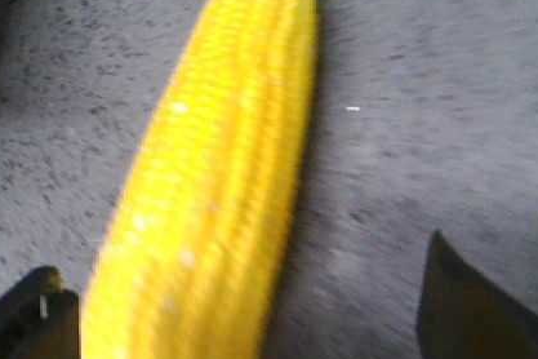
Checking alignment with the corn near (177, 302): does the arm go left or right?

Left.

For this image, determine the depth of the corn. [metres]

Approximately 0.168 m.

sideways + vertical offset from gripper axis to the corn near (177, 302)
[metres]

Left by 0.018 m; down by 0.030 m.

